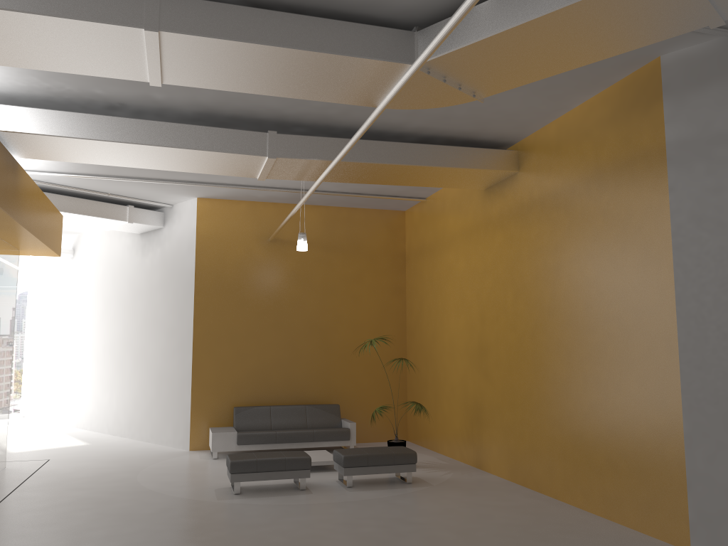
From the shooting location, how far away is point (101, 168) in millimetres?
9660

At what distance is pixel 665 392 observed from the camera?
5781mm

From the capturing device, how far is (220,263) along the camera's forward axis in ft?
37.7

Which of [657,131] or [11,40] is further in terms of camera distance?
[657,131]

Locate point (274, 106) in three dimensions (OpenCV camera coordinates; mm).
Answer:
(-1022, -1901, 7219)

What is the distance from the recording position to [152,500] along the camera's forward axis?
737cm

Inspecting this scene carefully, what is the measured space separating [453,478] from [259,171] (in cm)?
485

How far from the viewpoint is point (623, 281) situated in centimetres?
637

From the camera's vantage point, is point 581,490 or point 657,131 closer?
point 657,131

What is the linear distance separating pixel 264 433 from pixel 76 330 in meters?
6.80

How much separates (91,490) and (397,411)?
5.87 metres

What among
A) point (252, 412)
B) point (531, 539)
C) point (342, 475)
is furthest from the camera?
point (252, 412)

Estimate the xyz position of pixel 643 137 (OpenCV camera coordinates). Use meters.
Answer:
(2.73, -1.32, 6.16)

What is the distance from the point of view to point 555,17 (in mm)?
4530

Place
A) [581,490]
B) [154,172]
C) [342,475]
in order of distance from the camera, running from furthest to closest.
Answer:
1. [154,172]
2. [342,475]
3. [581,490]

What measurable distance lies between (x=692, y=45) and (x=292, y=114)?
420 centimetres

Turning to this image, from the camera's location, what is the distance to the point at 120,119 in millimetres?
7038

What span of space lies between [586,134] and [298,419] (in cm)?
684

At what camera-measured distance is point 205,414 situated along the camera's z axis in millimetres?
11098

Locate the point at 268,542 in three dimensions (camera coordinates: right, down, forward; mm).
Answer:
(-872, 2453, 5747)

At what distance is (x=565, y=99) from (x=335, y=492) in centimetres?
535

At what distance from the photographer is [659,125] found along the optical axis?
5959mm

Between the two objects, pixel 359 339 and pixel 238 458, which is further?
pixel 359 339
